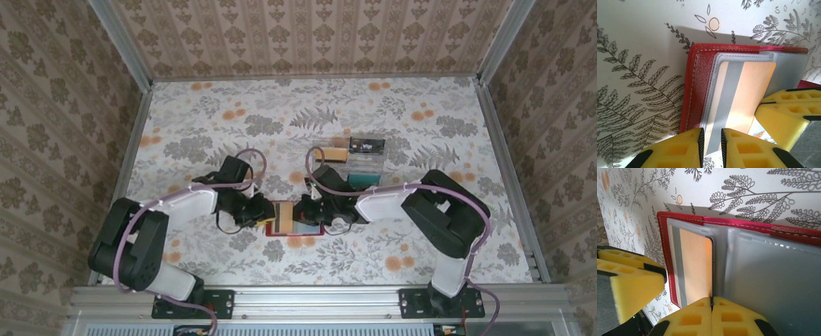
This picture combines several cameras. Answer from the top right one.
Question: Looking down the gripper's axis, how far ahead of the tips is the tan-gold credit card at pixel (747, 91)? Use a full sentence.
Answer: Along the gripper's pointing direction, the tan-gold credit card at pixel (747, 91) lies ahead of the fingertips by 24 millimetres.

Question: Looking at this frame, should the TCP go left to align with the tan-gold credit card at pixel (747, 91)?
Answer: no

